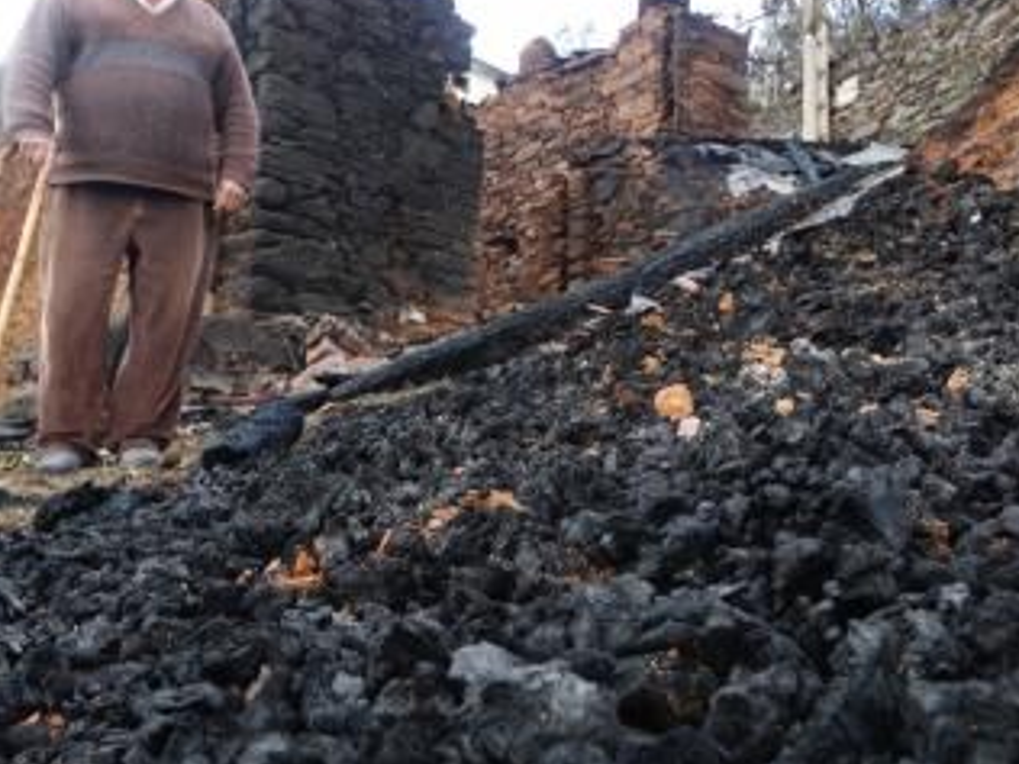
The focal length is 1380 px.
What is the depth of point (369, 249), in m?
5.98
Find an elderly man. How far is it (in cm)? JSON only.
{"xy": [124, 178], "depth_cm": 391.0}
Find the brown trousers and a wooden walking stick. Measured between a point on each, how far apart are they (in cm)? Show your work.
Brown trousers: at (153, 311), depth ≈ 399.4 cm
Wooden walking stick: at (4, 314), depth ≈ 409.5 cm
Offset across the image ≈ 46.5 cm
Depth offset = 409.5 - 399.4 = 10.1 cm
Straight-line distance = sqrt(offset across the image^2 + depth offset^2) = sqrt(46.5^2 + 10.1^2) = 47.6 cm
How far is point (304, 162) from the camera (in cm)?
575.4
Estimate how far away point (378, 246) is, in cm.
603.3
